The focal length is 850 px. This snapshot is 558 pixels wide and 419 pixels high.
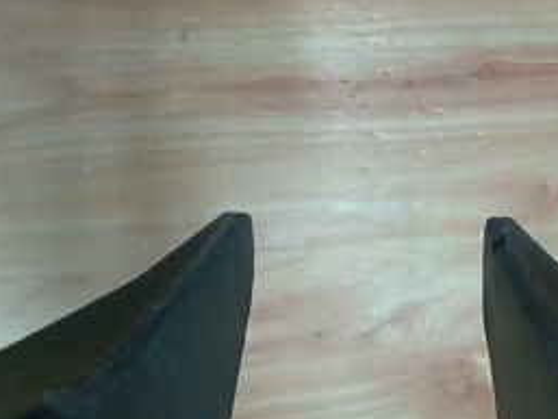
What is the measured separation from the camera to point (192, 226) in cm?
35.1

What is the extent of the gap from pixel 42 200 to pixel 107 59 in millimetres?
61

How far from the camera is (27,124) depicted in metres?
0.338

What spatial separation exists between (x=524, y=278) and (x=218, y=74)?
24.3 centimetres

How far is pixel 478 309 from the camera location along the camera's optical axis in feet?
1.203

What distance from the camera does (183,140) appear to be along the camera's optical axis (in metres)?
0.342

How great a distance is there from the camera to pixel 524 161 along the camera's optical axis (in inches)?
13.83

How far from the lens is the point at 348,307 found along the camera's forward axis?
0.363 m

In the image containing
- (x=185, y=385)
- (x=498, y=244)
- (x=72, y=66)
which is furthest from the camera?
(x=72, y=66)

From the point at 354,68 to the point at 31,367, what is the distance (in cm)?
26.7

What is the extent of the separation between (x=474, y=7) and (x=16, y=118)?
185 mm

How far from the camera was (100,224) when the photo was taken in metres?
0.349

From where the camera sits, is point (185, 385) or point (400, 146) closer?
point (185, 385)

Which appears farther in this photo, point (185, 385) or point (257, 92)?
point (257, 92)

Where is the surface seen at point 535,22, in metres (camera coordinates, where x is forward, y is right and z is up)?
(0.337, 0.106, 0.078)

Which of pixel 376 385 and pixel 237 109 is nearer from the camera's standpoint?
pixel 237 109

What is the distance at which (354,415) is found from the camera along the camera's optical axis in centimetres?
37.6

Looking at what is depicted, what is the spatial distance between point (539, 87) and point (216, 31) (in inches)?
5.35

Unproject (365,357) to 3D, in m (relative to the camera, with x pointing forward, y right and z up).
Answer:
(0.369, 0.038, -0.063)

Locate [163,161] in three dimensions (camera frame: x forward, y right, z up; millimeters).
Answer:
(344, -45, 19)

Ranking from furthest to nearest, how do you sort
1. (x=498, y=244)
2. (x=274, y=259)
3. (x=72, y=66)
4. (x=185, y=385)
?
(x=274, y=259) > (x=72, y=66) > (x=498, y=244) > (x=185, y=385)

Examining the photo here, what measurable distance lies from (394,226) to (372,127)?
44 mm

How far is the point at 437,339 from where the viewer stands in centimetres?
36.9
